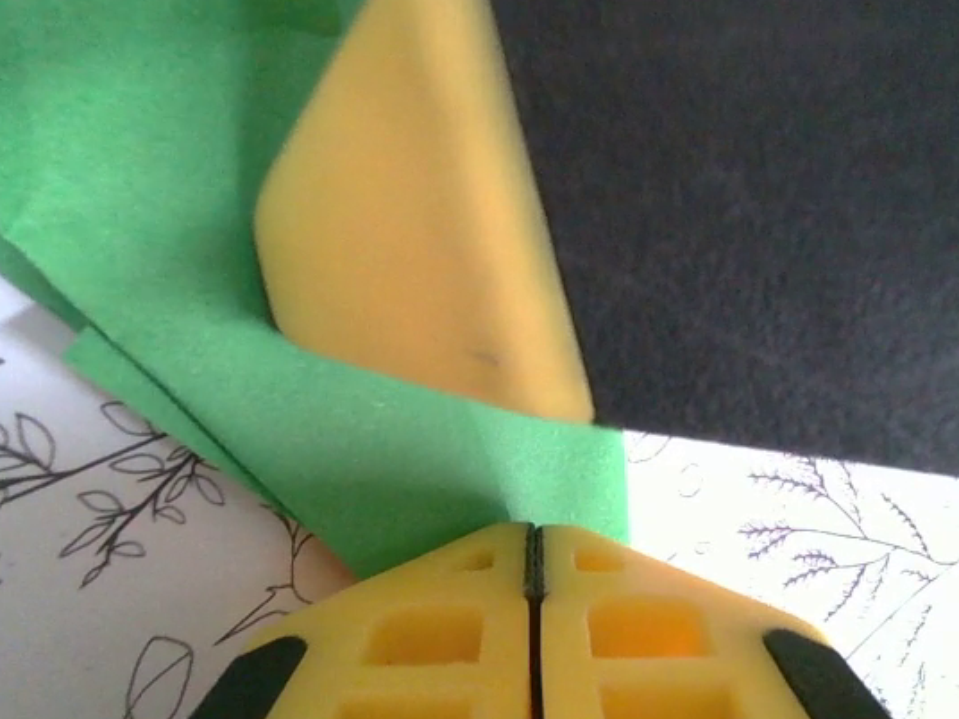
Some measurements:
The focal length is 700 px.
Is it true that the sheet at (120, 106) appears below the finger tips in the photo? no
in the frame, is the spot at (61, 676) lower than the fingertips yes
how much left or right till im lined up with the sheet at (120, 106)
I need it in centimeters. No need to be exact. left 4 cm
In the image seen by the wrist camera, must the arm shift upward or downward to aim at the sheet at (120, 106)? up
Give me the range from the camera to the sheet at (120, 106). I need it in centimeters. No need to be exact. about 7 cm
